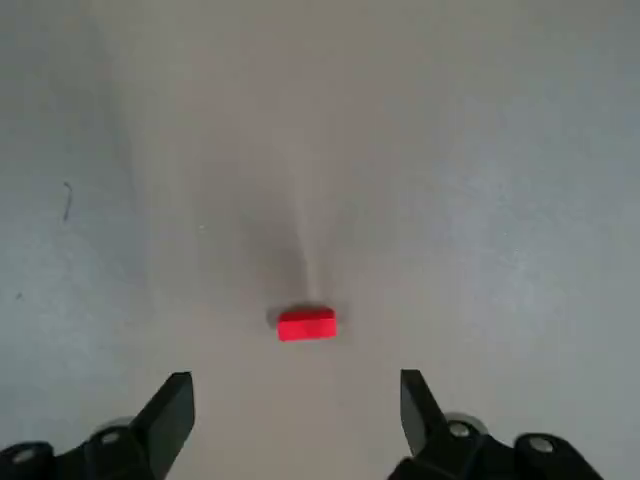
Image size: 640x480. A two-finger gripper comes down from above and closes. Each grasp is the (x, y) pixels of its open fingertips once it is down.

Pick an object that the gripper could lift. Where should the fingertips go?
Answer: [[305, 294], [308, 350]]

